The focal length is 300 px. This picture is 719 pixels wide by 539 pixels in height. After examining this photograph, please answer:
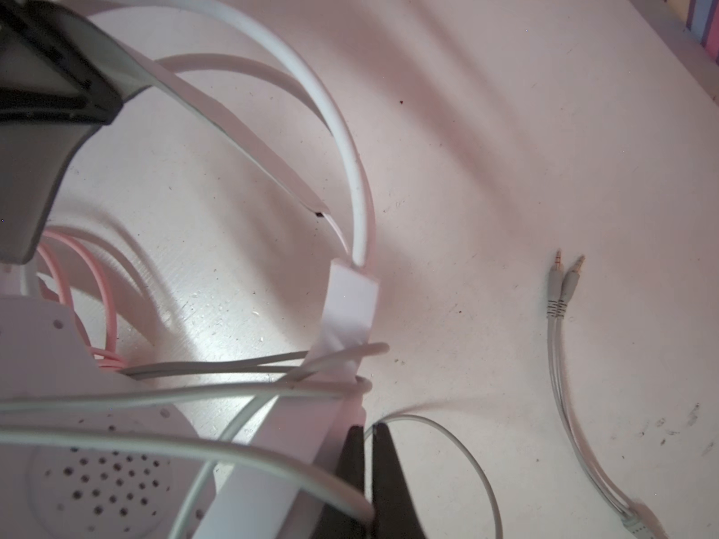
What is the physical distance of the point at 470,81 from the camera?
0.747 feet

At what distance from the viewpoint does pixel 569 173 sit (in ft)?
0.74

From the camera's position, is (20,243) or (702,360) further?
(702,360)

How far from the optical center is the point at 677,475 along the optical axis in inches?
8.89

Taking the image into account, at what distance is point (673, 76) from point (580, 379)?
0.736ft

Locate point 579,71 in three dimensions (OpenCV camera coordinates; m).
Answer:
(0.166, -0.140, 0.221)

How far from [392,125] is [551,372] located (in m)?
0.22

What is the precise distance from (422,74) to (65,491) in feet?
0.96

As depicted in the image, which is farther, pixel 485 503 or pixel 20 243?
pixel 485 503

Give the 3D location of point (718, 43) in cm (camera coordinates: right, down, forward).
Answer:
(27.9, -16.4, 22.5)

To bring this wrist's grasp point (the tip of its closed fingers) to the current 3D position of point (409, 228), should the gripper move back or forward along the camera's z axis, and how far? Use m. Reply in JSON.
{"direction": "forward", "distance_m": 0.141}

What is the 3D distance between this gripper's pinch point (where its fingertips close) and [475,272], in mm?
170

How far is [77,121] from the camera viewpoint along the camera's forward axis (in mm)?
145

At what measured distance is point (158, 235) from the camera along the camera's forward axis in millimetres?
251

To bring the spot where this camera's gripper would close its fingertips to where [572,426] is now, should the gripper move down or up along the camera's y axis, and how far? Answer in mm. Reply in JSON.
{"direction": "down", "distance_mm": 65}

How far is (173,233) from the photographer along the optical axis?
0.821 feet

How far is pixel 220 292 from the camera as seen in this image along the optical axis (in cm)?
24.9

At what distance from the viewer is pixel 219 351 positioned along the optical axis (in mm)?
251

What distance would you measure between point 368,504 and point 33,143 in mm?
188

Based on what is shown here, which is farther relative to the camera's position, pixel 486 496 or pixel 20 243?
pixel 486 496

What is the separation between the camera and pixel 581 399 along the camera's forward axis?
0.23 meters

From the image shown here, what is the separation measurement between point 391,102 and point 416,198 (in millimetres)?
72

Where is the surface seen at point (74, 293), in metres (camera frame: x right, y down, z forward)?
(-0.236, 0.019, 0.259)

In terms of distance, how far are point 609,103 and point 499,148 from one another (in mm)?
87

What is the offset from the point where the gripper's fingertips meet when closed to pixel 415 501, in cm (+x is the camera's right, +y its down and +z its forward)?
(4.4, 12.5, 14.8)
